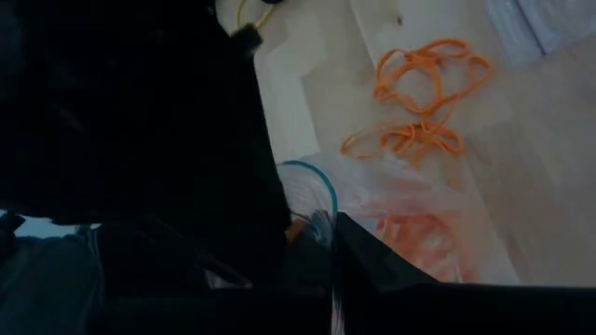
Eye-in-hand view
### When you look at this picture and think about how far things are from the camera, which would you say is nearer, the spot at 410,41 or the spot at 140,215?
The closer one is the spot at 140,215.

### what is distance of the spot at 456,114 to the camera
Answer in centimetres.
Looks like 25.0 cm.

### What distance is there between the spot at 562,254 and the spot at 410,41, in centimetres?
approx 20.9 cm

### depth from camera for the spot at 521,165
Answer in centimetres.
The depth is 21.9 cm.

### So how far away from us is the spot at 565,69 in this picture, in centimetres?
The depth is 20.9 cm.

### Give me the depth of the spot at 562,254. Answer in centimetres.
Close to 20.0 cm.

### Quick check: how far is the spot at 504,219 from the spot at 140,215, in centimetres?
Somewhere around 24.7 cm.

